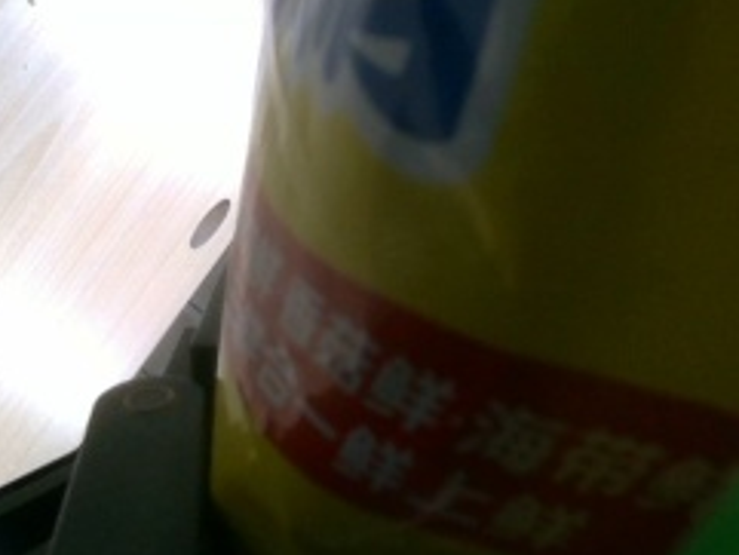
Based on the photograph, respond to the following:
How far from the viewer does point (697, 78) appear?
0.045 m

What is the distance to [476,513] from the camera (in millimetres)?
61

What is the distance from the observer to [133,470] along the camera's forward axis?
7.0 centimetres

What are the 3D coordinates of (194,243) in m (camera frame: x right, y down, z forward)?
(-0.142, -0.027, 0.531)

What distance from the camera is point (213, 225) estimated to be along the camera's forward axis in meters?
0.542

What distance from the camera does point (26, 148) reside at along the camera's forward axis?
26.3 centimetres

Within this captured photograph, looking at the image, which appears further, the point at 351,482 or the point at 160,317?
the point at 160,317

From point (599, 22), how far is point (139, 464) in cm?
6.1

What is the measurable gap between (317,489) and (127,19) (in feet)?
0.854

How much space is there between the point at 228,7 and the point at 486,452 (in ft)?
1.085

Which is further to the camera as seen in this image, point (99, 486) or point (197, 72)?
point (197, 72)

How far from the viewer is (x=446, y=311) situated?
2.11 inches

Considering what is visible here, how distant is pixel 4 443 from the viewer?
437mm

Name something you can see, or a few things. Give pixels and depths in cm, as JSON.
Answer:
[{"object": "bag", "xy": [605, 185], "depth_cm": 4.8}]

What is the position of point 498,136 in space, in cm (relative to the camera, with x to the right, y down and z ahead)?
(0.9, -1.0, 4.9)

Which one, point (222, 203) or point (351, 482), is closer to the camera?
point (351, 482)

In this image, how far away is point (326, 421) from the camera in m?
0.061

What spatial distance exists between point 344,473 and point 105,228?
35.1 cm
